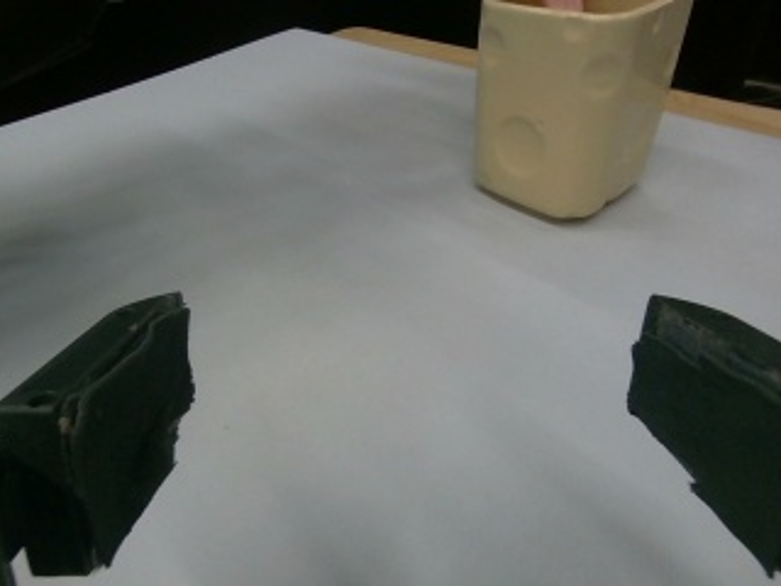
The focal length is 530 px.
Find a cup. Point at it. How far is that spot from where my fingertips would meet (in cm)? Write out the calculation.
Where the fingertips would meet: pixel (397, 323), depth ≈ 11.2 cm
Cup: pixel (577, 67), depth ≈ 24.0 cm
Ahead = object depth − fingertip depth = 24.0 − 11.2 = 12.8 cm
Right of the fingertips ≈ 9.2 cm
Down from the fingertips ≈ -10.9 cm
Straight-line distance = √(ahead² + right² + down²) = √(12.8² + 9.2² + (-10.9)²) = 19.2 cm
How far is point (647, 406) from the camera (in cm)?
8.9
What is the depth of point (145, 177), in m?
0.39
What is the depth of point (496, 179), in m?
0.31
